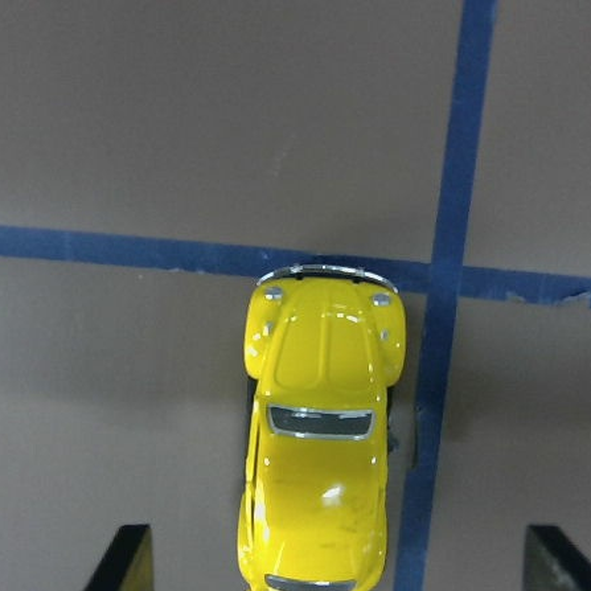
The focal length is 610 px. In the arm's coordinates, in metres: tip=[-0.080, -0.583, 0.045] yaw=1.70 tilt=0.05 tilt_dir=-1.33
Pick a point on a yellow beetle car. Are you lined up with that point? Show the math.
Yellow beetle car: at (316, 462)
Going straight down, the gripper lands at: (333, 526)
Error right in the image ≈ -0.005 m
Error up in the image ≈ 0.018 m
Image right, in the arm's axes = (cos(yaw), sin(yaw)) = (cos(1.70), sin(1.70)) = (-0.129, 0.992)
Image up, in the arm's axes = (-sin(yaw), cos(yaw)) = (-0.992, -0.129)
Move = error right · image right + error up · image up = -0.005 · (-0.129, 0.992) + 0.018 · (-0.992, -0.129) = (-0.017, -0.007) m
Target = tip + move = (-0.080, -0.583) + (-0.017, -0.007) = (-0.097, -0.590) m
Length of the move = √((-0.017)² + (-0.007)²) = 0.018 m
Lined up (within 0.02 m)? 0.018 < 0.02, so yes
